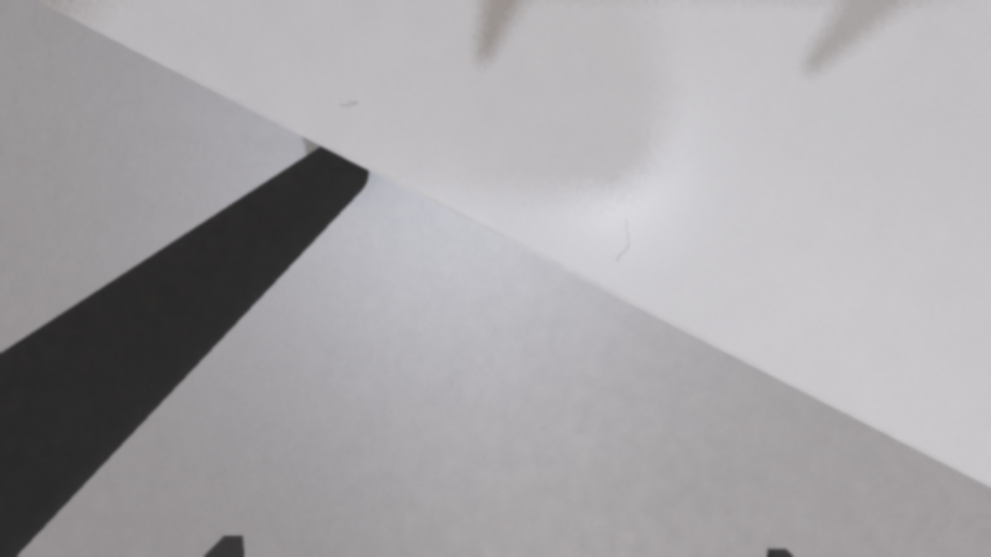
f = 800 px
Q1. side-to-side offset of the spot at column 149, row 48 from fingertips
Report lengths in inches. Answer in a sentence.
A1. The arm's lateral step to align the jaws with the spot at column 149, row 48 is 4.1 inches left.

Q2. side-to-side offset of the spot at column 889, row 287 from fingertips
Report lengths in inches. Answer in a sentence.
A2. The arm's lateral step to align the jaws with the spot at column 889, row 287 is 4.6 inches right.

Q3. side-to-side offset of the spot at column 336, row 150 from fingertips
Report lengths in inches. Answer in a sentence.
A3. The arm's lateral step to align the jaws with the spot at column 336, row 150 is 2.0 inches left.

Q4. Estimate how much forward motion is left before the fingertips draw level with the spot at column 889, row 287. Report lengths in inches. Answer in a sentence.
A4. To be level with the spot at column 889, row 287, the gripper must still advance 5.1 inches.

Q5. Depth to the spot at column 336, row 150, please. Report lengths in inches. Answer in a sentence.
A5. The distance between the camera and the spot at column 336, row 150 comes out to 9.4 inches.

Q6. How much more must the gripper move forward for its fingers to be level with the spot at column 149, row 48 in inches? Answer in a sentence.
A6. Moving straight along its axis, the tool tip reaches the level of the spot at column 149, row 48 after 5.3 inches.

